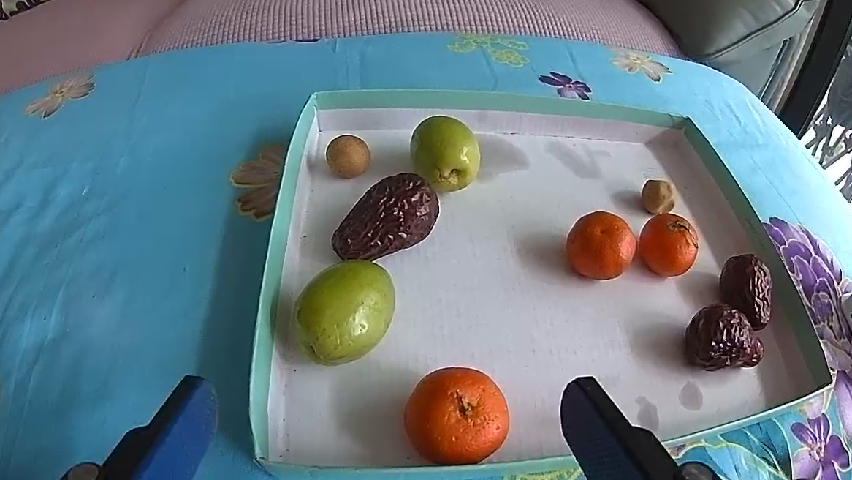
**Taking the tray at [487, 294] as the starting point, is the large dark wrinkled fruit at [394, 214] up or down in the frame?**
Up

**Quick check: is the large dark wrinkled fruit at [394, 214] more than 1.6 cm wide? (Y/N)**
Y

